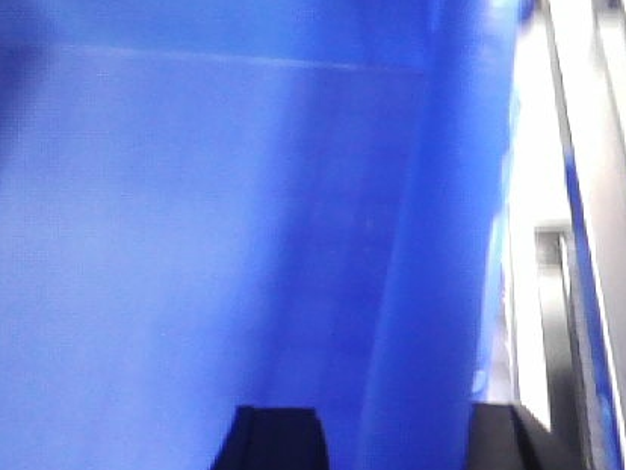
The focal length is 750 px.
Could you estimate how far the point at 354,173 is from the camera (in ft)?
1.049

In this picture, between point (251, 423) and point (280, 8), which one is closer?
point (251, 423)

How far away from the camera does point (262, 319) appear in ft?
0.956

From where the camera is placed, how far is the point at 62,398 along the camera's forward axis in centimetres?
28.0

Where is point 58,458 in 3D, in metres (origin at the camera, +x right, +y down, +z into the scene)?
(-0.088, 0.078, 0.266)

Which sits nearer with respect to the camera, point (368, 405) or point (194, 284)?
point (368, 405)

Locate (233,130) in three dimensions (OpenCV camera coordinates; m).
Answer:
(-0.035, -0.046, 0.333)

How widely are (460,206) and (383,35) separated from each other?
0.217 m

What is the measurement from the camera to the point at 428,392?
104 mm

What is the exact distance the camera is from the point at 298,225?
0.311 metres

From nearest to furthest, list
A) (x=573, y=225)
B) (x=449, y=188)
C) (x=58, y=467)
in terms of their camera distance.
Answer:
1. (x=449, y=188)
2. (x=58, y=467)
3. (x=573, y=225)

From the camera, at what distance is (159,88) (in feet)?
1.149

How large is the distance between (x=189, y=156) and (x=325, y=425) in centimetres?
12.9

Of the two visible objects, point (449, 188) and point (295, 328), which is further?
point (295, 328)

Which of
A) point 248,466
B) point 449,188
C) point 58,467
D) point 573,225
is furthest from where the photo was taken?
point 573,225

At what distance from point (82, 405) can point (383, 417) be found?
200 mm

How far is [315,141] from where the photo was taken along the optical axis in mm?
326

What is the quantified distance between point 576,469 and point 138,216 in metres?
0.254

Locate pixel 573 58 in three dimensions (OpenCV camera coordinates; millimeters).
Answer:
(228, -156, 638)

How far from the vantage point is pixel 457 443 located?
9.6 centimetres

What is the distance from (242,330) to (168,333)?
0.027 meters

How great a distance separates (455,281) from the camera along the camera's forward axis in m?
0.127

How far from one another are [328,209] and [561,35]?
0.439 metres
